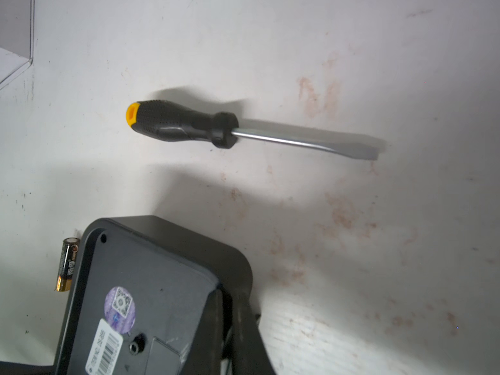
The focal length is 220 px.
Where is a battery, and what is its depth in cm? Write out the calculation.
Location: (66, 265)
Edge pixels: (62, 291), (71, 237)
Apparent size = √((71 − 62)² + (291 − 237)²) = 55 px
Actual size ≈ 5.0 cm
Depth = focal length × actual size ÷ apparent size = 220 × 5.0 ÷ 55 = 20.0 cm
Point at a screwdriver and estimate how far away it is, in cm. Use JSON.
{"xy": [189, 124], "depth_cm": 12.7}
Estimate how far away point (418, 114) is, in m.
0.094
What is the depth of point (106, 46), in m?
0.205
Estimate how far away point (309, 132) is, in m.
0.115
